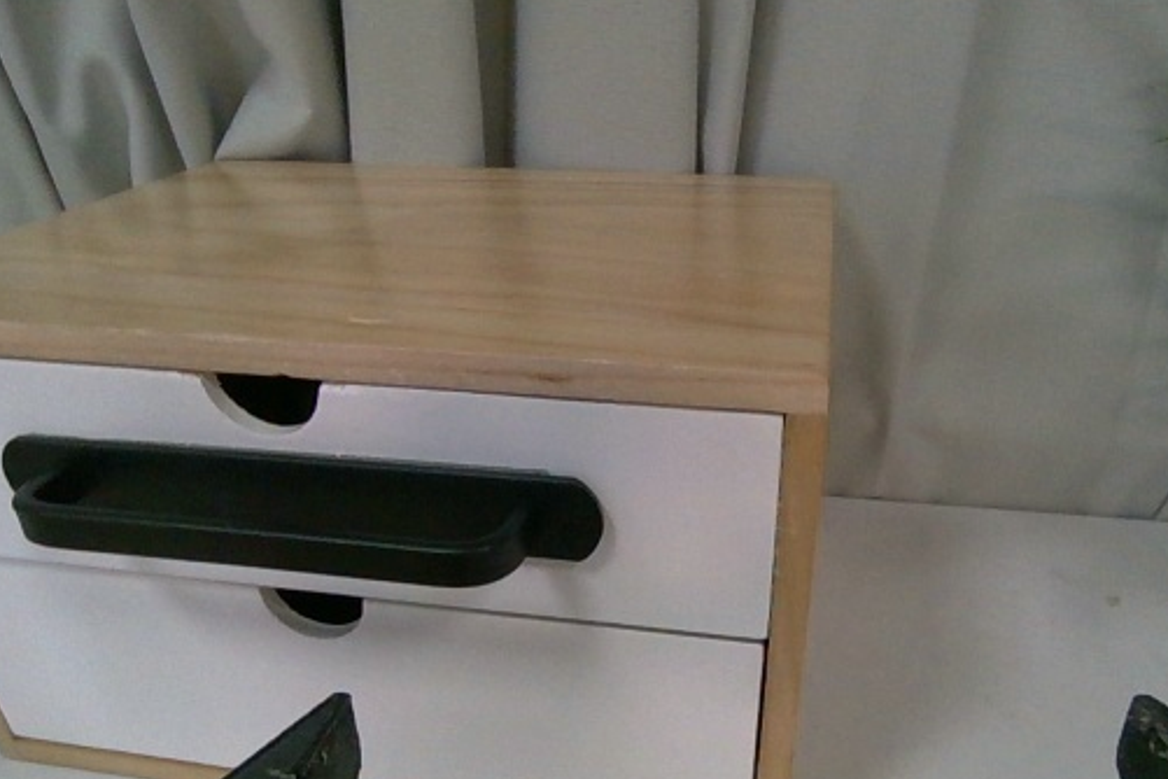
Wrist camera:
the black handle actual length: 186 mm
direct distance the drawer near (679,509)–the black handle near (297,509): 119 mm
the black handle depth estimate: 288 mm
